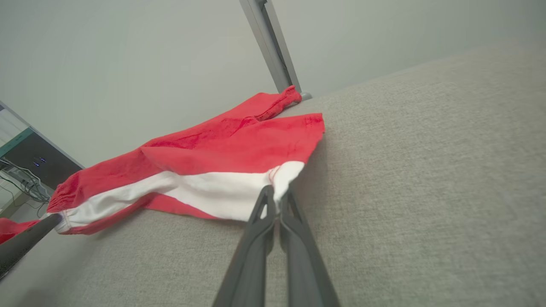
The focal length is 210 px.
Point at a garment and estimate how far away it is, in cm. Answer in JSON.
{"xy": [198, 173], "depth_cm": 16.9}
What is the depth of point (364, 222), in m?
0.13
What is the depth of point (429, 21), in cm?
44.6
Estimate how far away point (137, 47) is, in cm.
56.2
